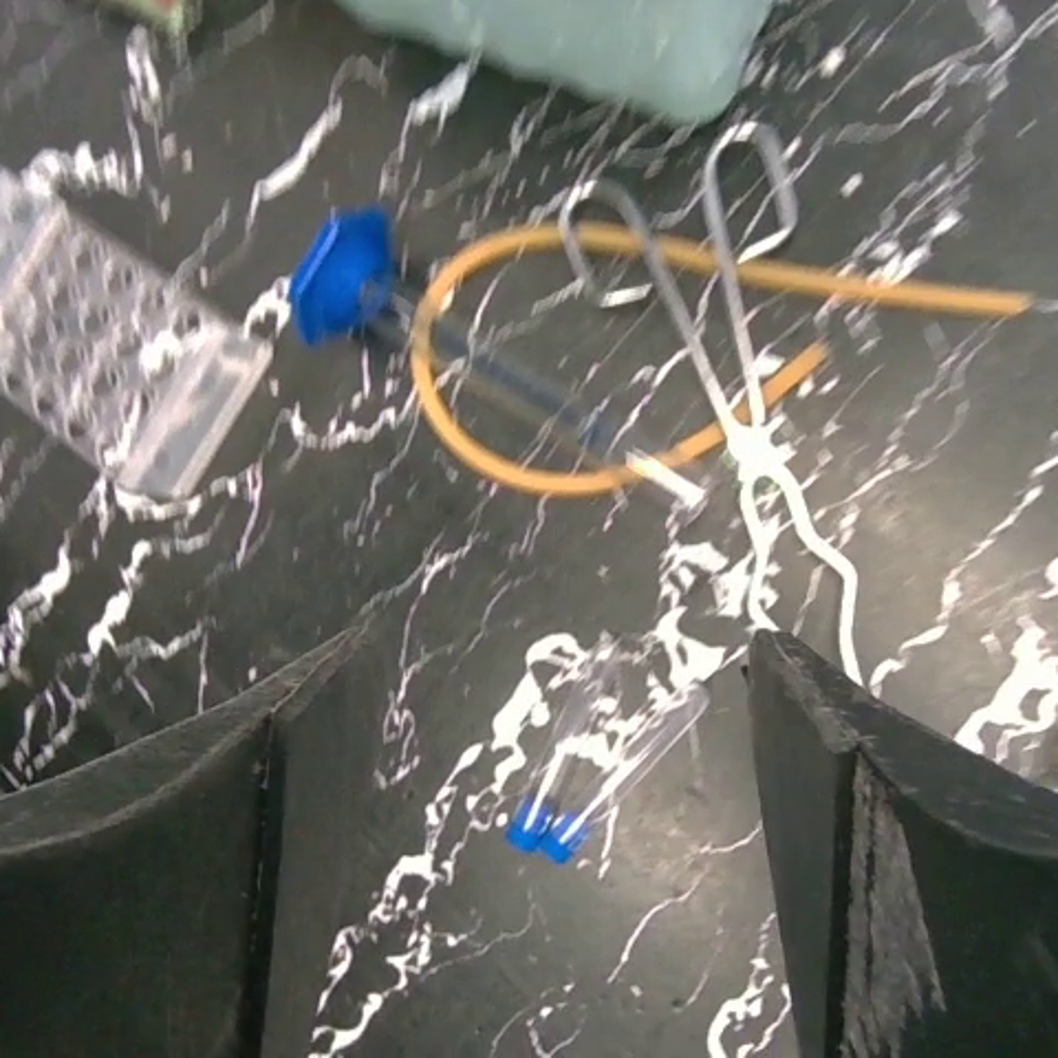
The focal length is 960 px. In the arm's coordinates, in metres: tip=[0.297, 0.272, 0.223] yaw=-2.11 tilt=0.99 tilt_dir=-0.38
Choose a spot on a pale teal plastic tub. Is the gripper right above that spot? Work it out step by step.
Pale teal plastic tub: pixel (602, 45)
Spot straight below the gripper: (713, 639)
Gap right in the picture ≈ -0.030 m
Gap up in the picture ≈ 0.207 m
Picture right, in the arm's axes = (cos(yaw), sin(yaw)) = (cos(-2.11), sin(-2.11)) = (-0.513, -0.858)
Picture up, in the arm's axes = (-sin(yaw), cos(yaw)) = (0.858, -0.513)
Move = gap right × picture right + gap up × picture up = -0.030 × (-0.513, -0.858) + 0.207 × (0.858, -0.513) = (0.193, -0.080) m
Goal = tip + move = (0.297, 0.272) + (0.193, -0.080) = (0.490, 0.192) m
Length of the move = √(0.193² + (-0.080)²) = 0.209 m
Lined up (within 0.02 m)? 0.209 ≥ 0.02, so no
